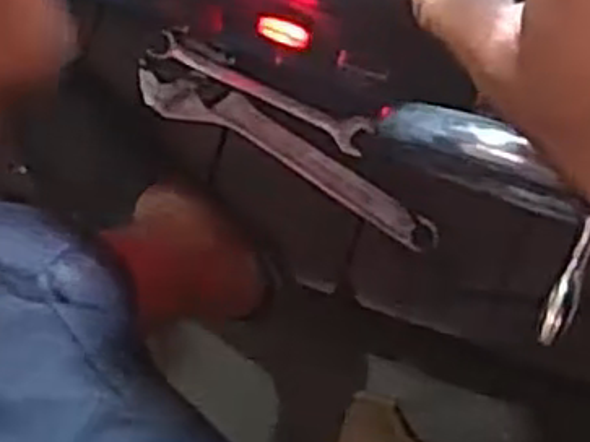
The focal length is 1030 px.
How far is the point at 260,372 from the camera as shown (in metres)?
1.019

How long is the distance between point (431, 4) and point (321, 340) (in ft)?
2.527

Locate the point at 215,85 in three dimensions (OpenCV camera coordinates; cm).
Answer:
(-6.9, -11.7, 89.0)

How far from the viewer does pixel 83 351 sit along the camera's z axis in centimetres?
45.2

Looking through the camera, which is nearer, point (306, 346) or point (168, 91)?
point (168, 91)

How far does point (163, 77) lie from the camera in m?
0.882

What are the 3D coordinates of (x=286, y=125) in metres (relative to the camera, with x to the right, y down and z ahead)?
(-0.007, -0.082, 0.893)

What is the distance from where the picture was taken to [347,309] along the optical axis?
1.044 m

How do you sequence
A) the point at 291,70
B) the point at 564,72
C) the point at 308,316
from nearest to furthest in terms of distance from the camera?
the point at 564,72 → the point at 291,70 → the point at 308,316

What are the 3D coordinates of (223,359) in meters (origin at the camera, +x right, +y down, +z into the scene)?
(-0.070, 0.136, 1.008)

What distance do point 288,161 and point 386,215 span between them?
97 mm

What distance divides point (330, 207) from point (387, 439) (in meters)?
0.214

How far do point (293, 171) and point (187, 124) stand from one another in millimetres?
101

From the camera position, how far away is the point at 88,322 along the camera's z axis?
1.513ft

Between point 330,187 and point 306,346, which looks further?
point 306,346

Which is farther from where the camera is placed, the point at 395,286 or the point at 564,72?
the point at 395,286

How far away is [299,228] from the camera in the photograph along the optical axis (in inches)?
36.23

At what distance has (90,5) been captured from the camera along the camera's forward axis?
2.792 feet

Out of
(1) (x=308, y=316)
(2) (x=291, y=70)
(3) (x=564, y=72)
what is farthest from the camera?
(1) (x=308, y=316)

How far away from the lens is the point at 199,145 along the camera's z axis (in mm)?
902

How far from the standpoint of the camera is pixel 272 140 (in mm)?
899

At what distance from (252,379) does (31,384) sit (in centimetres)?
60.3

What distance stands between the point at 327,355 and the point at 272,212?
203mm
